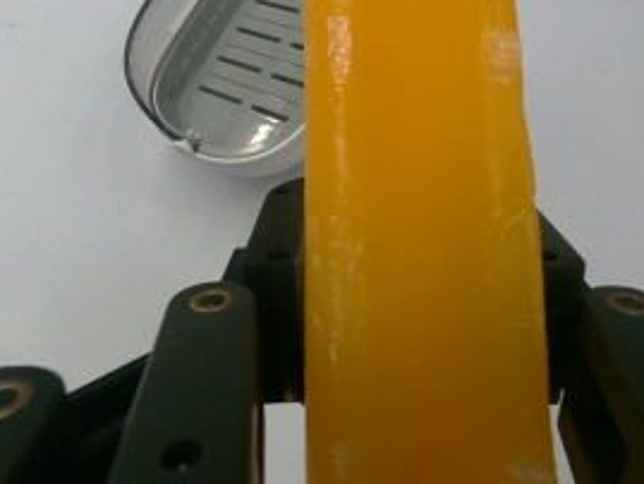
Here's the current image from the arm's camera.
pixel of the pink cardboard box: pink cardboard box not found
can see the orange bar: yes
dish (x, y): [223, 65]
